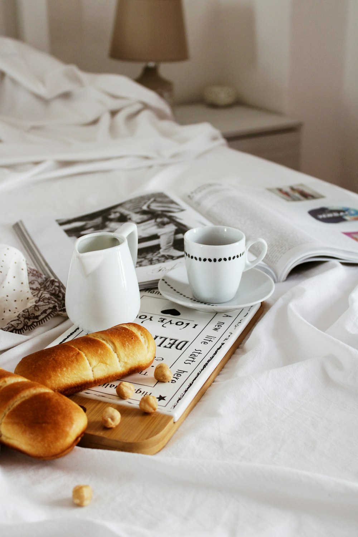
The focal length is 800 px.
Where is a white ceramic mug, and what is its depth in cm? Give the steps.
Position in the image: (217, 261)
Edge pixels: (199, 299), (233, 227)
Apparent size = √((233 − 199)² + (299 − 227)²) = 80 px
Real size ≈ 8.4 cm
Depth = focal length × real size ÷ apparent size = 800 × 8.4 ÷ 80 = 84.0 cm
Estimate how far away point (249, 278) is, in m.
0.901
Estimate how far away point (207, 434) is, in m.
0.681
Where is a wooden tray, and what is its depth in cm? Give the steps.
Position in the image: (141, 422)
Edge pixels: (83, 446), (262, 313)
Apparent size = √((262 − 83)² + (446 − 313)²) = 223 px
Real size ≈ 18.9 cm
Depth = focal length × real size ÷ apparent size = 800 × 18.9 ÷ 223 = 67.8 cm
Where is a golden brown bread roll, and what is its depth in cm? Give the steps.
Position in the image: (91, 359)
Edge pixels: (15, 372), (154, 343)
Apparent size = √((154 − 15)² + (372 − 343)²) = 142 px
Real size ≈ 12.7 cm
Depth = focal length × real size ÷ apparent size = 800 × 12.7 ÷ 142 = 71.5 cm
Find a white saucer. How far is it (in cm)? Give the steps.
Position in the image: (242, 297)
Edge pixels: (158, 288), (272, 291)
Apparent size = √((272 − 158)² + (291 − 288)²) = 114 px
Real size ≈ 12.5 cm
Depth = focal length × real size ÷ apparent size = 800 × 12.5 ÷ 114 = 87.7 cm
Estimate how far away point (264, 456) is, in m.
0.658
